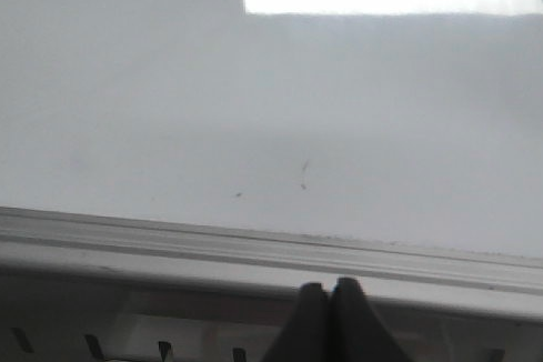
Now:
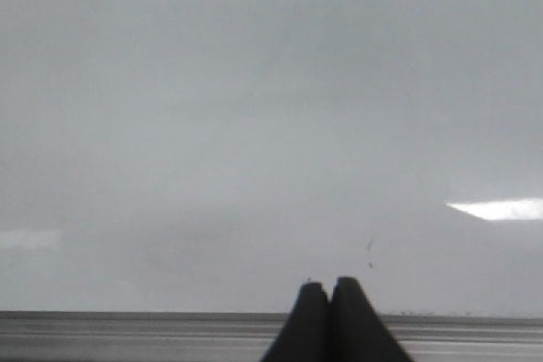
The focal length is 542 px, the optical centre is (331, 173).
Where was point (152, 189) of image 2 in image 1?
[91, 89]
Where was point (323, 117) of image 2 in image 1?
[277, 42]
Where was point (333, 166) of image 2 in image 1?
[280, 88]
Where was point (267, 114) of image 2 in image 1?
[222, 33]
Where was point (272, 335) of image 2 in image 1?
[191, 248]
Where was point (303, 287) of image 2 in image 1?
on the gripper
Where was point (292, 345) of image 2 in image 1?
on the gripper
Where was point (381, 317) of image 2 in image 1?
[307, 238]
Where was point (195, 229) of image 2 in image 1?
[129, 134]
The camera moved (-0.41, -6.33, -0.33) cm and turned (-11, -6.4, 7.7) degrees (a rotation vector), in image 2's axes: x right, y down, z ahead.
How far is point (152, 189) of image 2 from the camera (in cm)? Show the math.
In image 1: (91, 89)
Lens distortion: small
Corrected for the turn = (91, 89) rotated by (11, 6.4, -7.7) degrees = (136, 14)
Disparity in y = 14 - 189 = -175 px
Pixels from centre = 14 - 173 = -159 px
Depth = (focal length * move down - pixels from centre * move ahead) / disparity = (542 * (-6.33) - (-159) * (-0.33)) / (-175) = (-3430.86 - 52.47) / (-175) = -3483.33 / (-175) = 19.9 cm
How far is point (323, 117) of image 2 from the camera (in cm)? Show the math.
In image 1: (277, 42)
Lens distortion: small
Corrected for the turn = (277, 42) rotated by (11, 6.4, -7.7) degrees = (311, -68)
Disparity in y = -68 - 117 = -185 px
Pixels from centre = -68 - 173 = -241 px
Depth = (focal length * move down - pixels from centre * move ahead) / disparity = (542 * (-6.33) - (-241) * (-0.33)) / (-185) = (-3430.86 - 79.53) / (-185) = -3510.39 / (-185) = 19.0 cm
